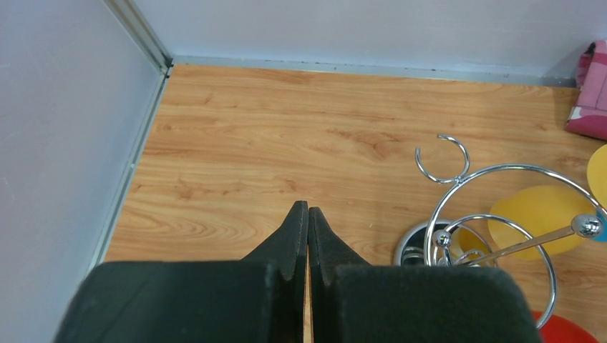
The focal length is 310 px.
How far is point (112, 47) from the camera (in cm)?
54.3
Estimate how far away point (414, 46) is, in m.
0.561
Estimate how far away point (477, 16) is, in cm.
48.9
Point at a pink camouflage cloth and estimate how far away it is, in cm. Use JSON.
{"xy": [587, 123], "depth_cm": 49.1}
